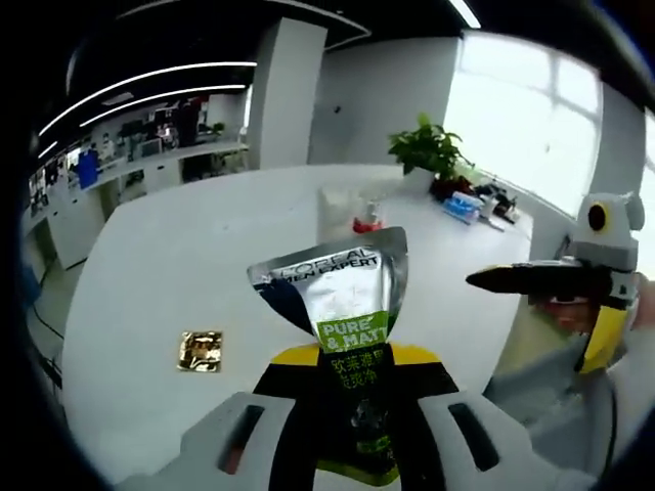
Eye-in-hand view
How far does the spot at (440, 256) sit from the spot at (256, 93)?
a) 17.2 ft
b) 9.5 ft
b
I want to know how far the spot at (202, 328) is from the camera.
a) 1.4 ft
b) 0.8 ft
b
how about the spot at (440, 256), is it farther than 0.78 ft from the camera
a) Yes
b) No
a
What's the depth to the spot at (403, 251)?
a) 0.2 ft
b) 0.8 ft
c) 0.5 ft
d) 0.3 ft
c
